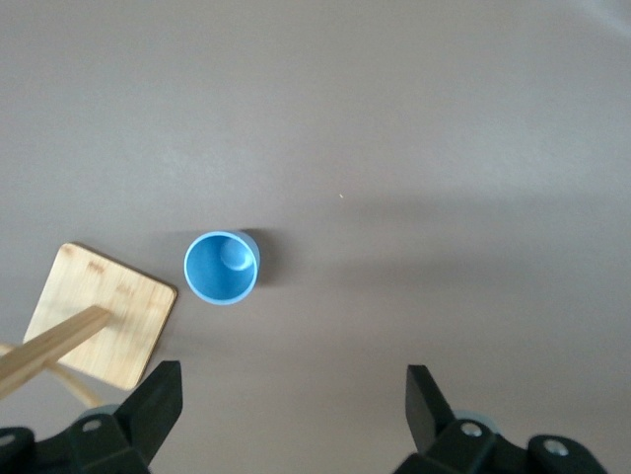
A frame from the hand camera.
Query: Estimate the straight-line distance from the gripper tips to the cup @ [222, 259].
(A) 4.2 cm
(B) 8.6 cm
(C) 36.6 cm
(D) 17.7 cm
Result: (C)
